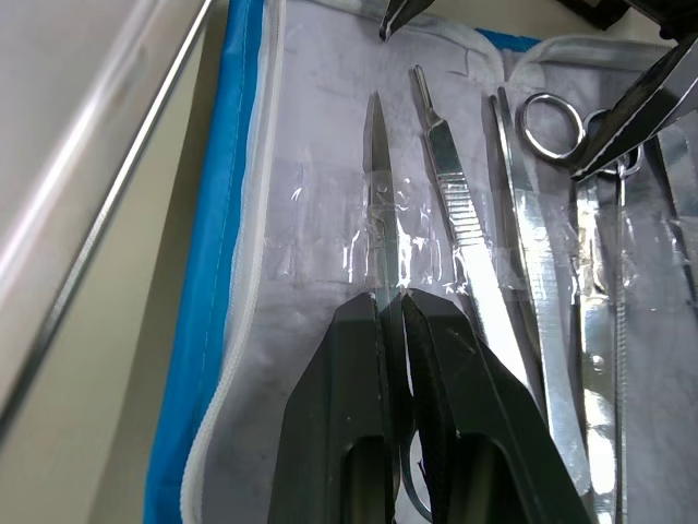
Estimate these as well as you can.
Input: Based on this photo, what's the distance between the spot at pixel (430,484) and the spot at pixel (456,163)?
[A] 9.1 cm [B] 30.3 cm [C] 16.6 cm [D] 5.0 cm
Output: [A] 9.1 cm
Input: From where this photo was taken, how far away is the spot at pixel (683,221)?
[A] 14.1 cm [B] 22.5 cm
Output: [A] 14.1 cm
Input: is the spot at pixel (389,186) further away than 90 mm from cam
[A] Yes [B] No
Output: [A] Yes
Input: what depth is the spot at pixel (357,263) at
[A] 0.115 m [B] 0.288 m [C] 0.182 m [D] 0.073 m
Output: [A] 0.115 m
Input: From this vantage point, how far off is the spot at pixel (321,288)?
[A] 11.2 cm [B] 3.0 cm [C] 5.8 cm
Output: [A] 11.2 cm
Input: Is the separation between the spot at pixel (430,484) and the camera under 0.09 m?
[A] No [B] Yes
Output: [B] Yes
